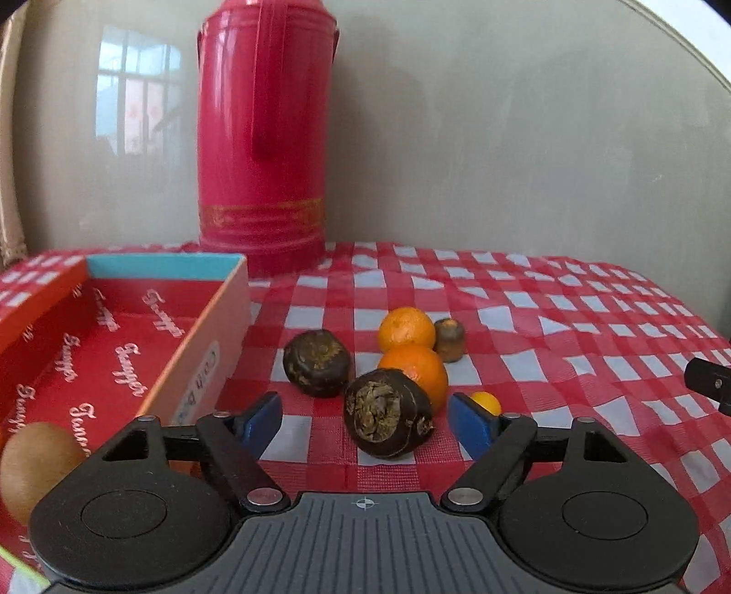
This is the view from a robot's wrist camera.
From the viewpoint of this photo, the spot at pixel [367, 288] is 0.32 m away.
From the viewpoint of this photo, the spot at pixel [335, 475] is 0.15 m away.
Comparing the spot at pixel [156, 328] and the spot at pixel [500, 429], the more distant object is the spot at pixel [156, 328].
Behind the spot at pixel [182, 436], at a greater camera distance, sits the spot at pixel [270, 106], by 0.15 m.
The photo places the spot at pixel [435, 278] at a depth of 0.36 m.
